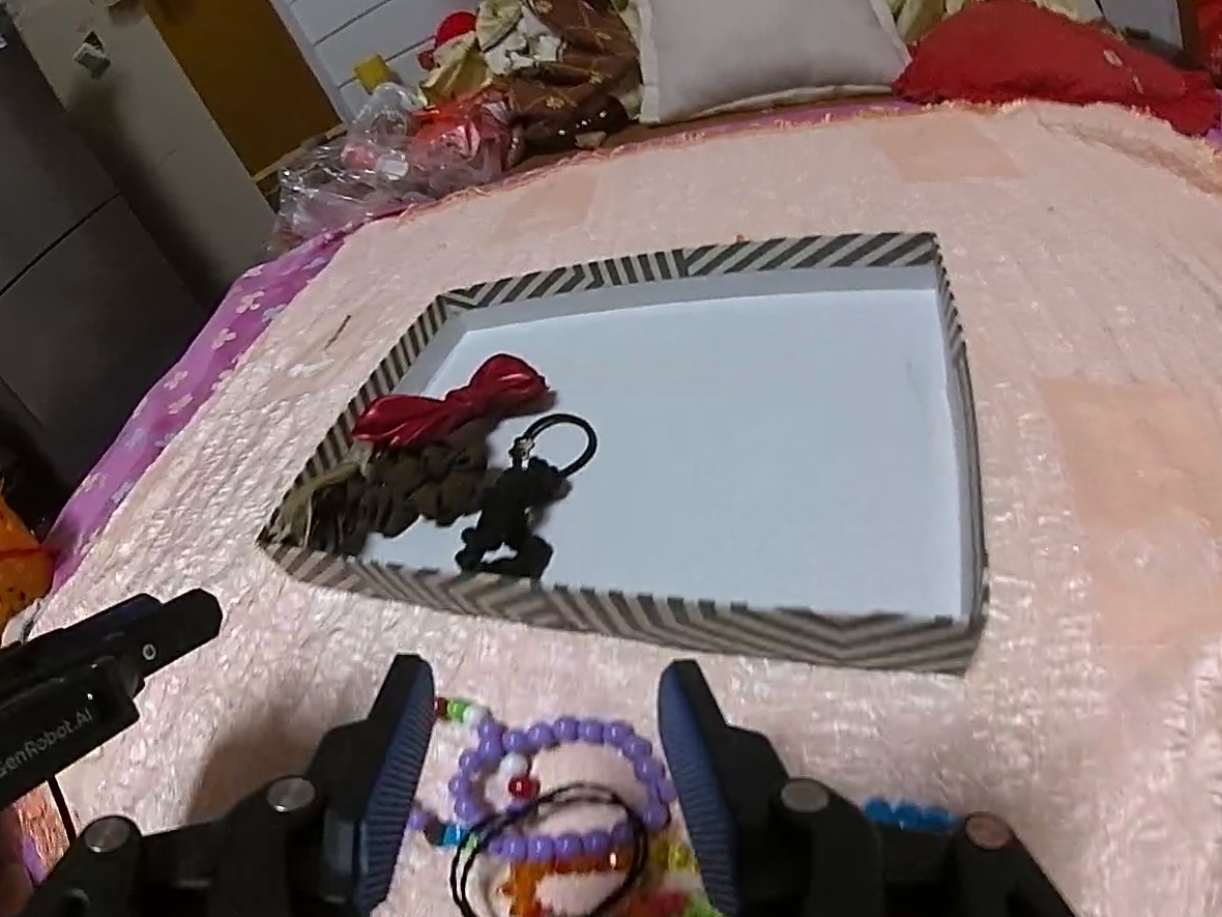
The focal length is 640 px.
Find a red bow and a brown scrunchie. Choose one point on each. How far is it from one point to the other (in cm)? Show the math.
Red bow: at (455, 414), depth ≈ 32.7 cm
Brown scrunchie: at (413, 490), depth ≈ 30.8 cm
Offset across the image ≈ 4.4 cm
Depth offset = 32.7 - 30.8 = 1.9 cm
Straight-line distance = √(offset across the image² + depth offset²) = √(4.4² + 1.9²) = 4.8 cm
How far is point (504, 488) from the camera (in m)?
0.285
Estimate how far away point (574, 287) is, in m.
0.383
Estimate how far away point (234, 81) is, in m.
1.109
